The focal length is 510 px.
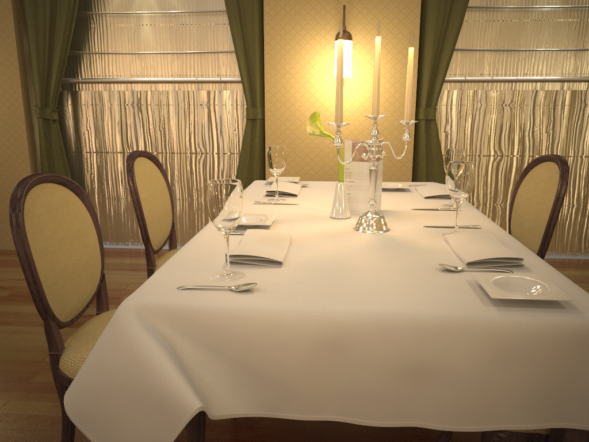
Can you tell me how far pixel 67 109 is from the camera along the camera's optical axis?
13.2 feet

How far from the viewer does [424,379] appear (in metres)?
1.02

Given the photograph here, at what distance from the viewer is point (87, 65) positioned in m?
3.98

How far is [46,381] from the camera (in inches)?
85.8

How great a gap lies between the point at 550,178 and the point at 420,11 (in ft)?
6.55

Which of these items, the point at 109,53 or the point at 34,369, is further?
the point at 109,53

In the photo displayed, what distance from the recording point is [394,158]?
3.72 metres

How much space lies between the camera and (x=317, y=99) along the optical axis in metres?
3.67

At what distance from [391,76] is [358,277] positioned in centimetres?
271

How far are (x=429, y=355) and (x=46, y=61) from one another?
12.4 feet

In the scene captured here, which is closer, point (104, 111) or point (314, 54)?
point (314, 54)

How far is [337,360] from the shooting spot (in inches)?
40.4

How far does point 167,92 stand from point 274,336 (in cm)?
330

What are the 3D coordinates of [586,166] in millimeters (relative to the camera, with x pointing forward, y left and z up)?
(3795, -2172, 409)

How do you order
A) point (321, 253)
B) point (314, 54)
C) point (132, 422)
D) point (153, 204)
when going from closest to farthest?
1. point (132, 422)
2. point (321, 253)
3. point (153, 204)
4. point (314, 54)

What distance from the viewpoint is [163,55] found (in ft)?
12.9

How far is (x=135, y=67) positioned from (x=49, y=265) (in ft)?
9.51

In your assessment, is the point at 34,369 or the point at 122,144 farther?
the point at 122,144

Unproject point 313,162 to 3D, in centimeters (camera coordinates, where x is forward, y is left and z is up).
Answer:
(378, -14, 43)

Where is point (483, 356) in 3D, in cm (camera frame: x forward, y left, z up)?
(100, -37, -26)

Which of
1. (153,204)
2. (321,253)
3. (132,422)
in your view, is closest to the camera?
(132,422)

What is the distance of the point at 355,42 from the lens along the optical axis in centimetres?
356

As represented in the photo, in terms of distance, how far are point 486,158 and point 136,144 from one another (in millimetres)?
2716
